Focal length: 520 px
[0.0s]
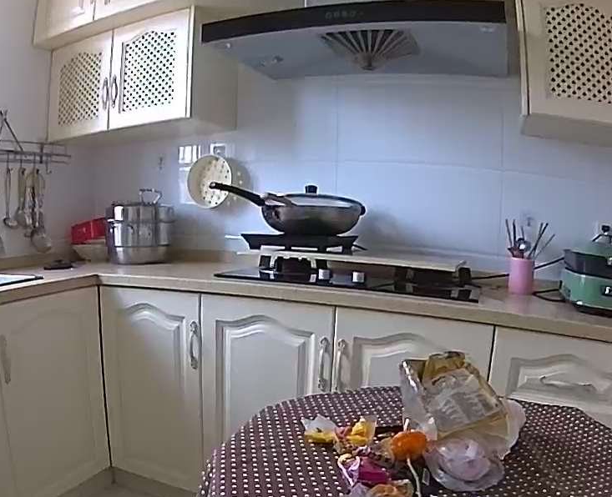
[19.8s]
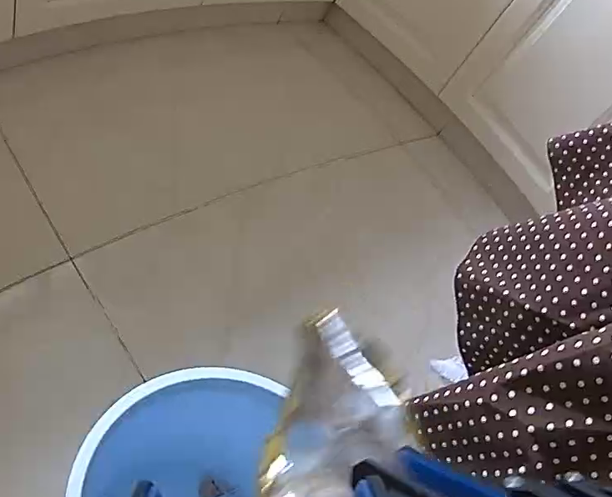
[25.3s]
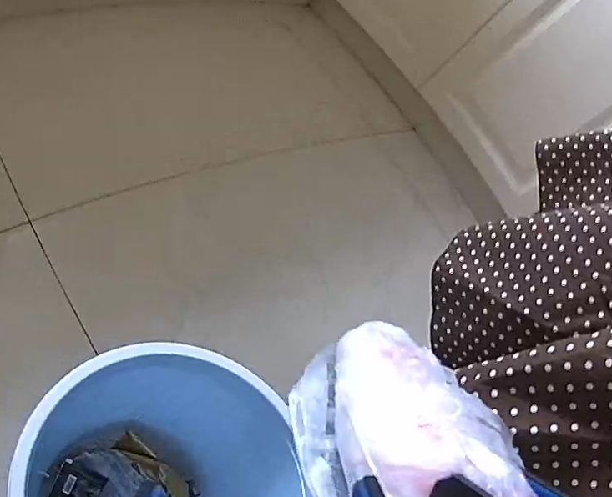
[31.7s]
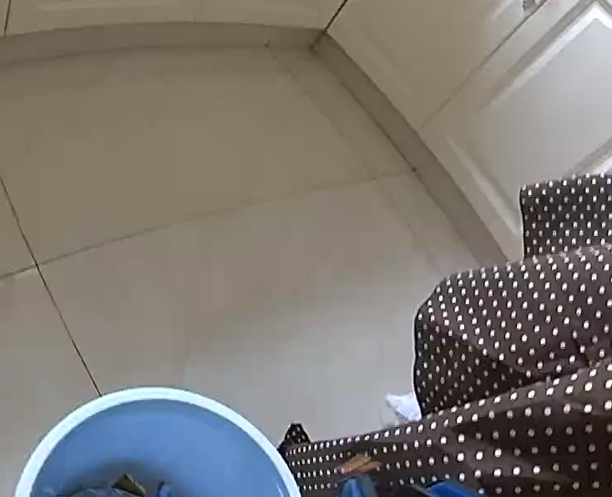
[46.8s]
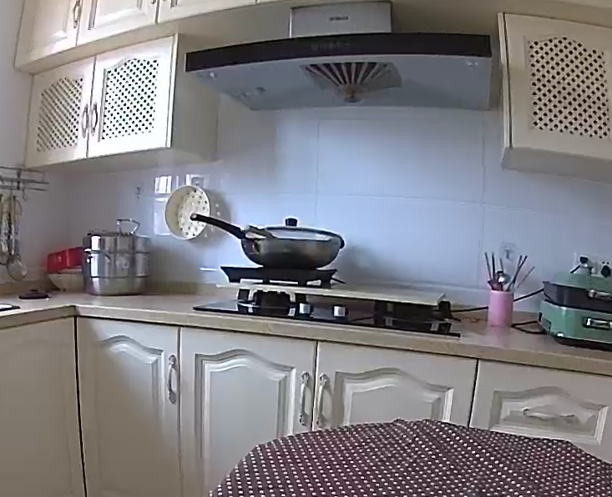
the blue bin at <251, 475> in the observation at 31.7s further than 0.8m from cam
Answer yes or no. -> No
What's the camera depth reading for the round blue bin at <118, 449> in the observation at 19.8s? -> Somewhere near 0.38m.
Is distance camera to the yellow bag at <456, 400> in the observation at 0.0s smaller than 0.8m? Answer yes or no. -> Yes
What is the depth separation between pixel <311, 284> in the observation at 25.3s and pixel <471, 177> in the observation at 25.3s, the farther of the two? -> 0.36m behind.
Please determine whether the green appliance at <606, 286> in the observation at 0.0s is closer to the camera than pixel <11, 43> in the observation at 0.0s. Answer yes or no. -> Yes
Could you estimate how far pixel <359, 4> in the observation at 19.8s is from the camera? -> It's roughly 1.30m from the lens.
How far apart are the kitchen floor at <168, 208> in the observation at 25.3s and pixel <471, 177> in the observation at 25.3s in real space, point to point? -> About 0.76m, straight-line.
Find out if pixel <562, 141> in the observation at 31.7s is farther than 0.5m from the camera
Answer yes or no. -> Yes
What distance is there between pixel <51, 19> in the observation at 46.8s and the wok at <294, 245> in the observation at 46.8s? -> approx 1.43m
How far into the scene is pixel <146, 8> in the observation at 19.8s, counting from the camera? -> About 0.98m.
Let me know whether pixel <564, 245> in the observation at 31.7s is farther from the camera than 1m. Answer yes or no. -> No
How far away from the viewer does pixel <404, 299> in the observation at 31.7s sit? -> 1.04m, roughly.
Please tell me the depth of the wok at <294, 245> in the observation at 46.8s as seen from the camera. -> I'd estimate 1.57m.
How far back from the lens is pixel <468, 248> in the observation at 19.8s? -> It's roughly 1.09m from the lens.
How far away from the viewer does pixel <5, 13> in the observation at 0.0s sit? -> Roughly 1.76m.
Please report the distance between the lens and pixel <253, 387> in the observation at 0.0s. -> It's 1.42m away.
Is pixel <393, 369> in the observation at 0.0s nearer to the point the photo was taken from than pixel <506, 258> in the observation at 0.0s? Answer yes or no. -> Yes
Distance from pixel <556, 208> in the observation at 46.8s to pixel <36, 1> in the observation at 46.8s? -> approx 2.23m
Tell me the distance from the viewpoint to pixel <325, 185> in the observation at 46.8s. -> I'd say 1.91m.
